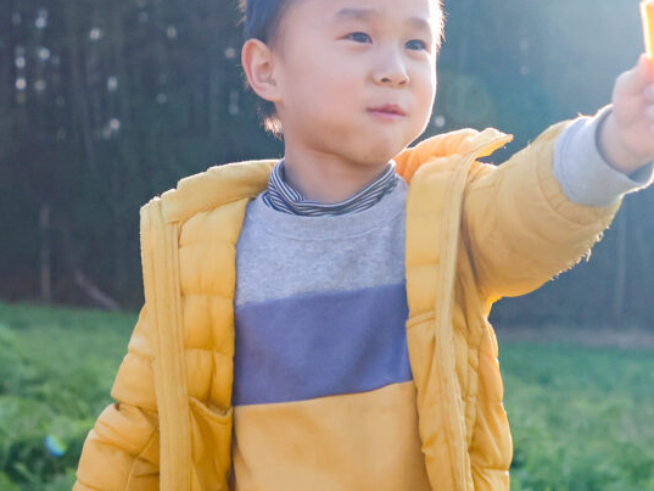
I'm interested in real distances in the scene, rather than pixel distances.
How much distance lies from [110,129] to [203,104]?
5.26 ft

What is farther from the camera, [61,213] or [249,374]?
[61,213]

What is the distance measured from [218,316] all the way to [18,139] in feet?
51.2

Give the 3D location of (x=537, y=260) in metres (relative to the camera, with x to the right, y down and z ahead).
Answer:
(0.27, 0.02, 1.37)

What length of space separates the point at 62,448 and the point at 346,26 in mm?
2923

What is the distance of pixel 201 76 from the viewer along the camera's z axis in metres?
15.2

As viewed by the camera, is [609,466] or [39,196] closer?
[609,466]

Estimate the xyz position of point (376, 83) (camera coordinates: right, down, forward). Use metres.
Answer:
(0.07, -0.22, 1.45)

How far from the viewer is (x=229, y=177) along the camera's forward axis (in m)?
1.69

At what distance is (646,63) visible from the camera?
116 cm

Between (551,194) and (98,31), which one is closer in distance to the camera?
(551,194)

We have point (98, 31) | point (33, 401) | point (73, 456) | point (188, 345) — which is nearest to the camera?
point (188, 345)

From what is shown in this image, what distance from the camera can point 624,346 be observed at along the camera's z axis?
1543cm

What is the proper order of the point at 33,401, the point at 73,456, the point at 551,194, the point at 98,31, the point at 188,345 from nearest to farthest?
the point at 551,194 → the point at 188,345 → the point at 73,456 → the point at 33,401 → the point at 98,31

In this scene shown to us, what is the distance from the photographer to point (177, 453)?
4.88ft

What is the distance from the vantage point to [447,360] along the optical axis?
4.42 ft

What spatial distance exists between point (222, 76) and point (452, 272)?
14150mm

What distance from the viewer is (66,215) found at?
1626cm

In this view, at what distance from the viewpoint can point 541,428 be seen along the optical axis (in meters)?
5.01

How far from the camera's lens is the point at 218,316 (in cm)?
152

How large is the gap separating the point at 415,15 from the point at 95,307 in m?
14.9

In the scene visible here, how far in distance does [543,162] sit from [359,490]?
1.62 feet

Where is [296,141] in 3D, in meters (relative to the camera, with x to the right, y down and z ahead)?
(-0.05, -0.16, 1.61)
